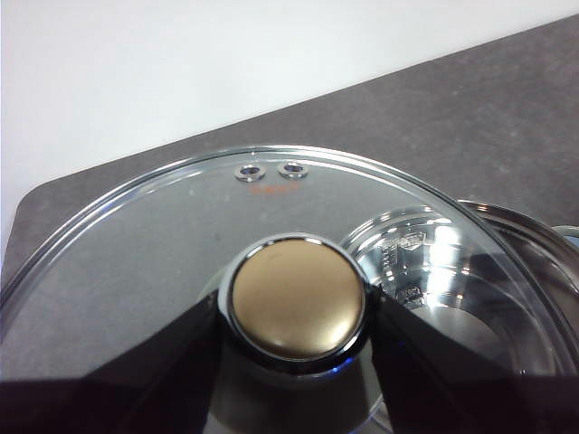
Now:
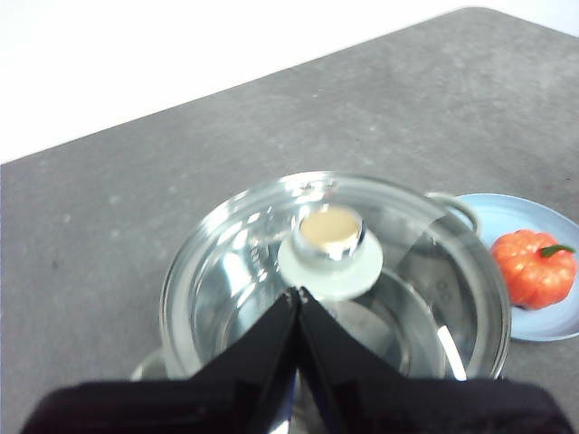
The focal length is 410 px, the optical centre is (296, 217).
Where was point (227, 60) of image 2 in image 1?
[370, 54]
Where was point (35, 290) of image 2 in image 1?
[202, 256]
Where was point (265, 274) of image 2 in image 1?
[394, 275]
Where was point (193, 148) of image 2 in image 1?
[330, 142]
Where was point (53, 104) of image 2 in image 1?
[219, 96]
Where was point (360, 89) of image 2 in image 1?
[505, 89]
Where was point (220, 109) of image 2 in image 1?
[357, 104]
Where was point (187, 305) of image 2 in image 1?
hidden
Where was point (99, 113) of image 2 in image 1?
[253, 104]
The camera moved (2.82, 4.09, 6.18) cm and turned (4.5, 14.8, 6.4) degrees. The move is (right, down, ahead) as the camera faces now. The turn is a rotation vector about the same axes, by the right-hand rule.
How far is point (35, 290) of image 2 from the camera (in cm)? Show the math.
Same point in image 1: (202, 256)
Lens distortion: small
With the camera's turn undone = (202, 256) rotated by (-4.5, -14.8, -6.4) degrees = (86, 312)
Parallax in x = 86 - 35 = 51 px
Pixels from centre = 86 - 296 = -210 px
Depth = (focal length · move right - pixels from centre · move ahead) / parallax = (410 · 2.82 - (-210) · 6.18) / 51 = (1156.2 - (-1297.8)) / 51 = 2454 / 51 = 48.1 cm
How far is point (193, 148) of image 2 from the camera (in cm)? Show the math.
Same point in image 1: (330, 142)
Lens distortion: small
With the camera's turn undone = (330, 142) rotated by (-4.5, -14.8, -6.4) degrees = (217, 177)
Parallax in y = 177 - 148 = 29 px
Pixels from centre = 177 - 217 = -40 px
Depth = (focal length · move down - pixels from centre · move ahead) / parallax = (410 · 4.09 - (-40) · 6.18) / 29 = (1676.9 - (-247.2)) / 29 = 1924.1 / 29 = 66.3 cm
